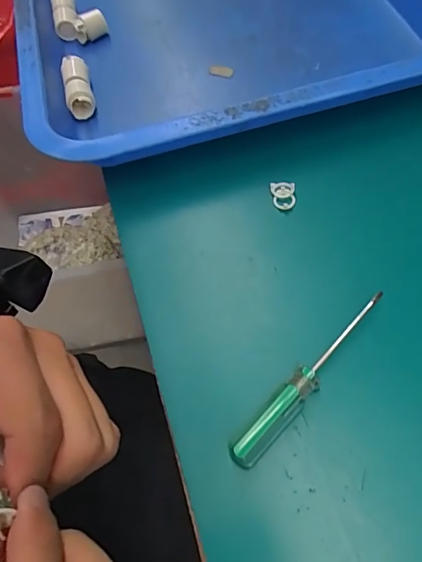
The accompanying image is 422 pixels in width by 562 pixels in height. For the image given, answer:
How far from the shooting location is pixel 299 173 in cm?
32.7

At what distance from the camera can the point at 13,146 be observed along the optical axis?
1.00 m

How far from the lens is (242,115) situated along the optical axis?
0.29 m

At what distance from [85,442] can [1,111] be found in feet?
3.20

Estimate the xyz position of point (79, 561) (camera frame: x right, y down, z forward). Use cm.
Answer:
(-4.2, 9.1, 15.6)

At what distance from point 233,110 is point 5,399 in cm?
21.6

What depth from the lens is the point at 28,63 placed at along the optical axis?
1.129 ft

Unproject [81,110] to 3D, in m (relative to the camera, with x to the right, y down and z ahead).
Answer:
(-0.100, -0.134, 0.359)

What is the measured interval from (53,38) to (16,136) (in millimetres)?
665

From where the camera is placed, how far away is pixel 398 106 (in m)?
0.33

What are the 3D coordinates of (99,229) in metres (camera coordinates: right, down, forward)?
(-0.270, -0.128, 1.132)

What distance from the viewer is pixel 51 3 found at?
41.3cm

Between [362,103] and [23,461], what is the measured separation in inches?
12.42

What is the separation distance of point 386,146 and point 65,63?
26.3cm

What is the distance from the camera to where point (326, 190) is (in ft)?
1.08

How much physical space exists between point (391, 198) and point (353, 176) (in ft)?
0.10

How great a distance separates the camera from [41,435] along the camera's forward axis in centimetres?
17.1

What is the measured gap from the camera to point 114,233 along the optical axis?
1118 mm
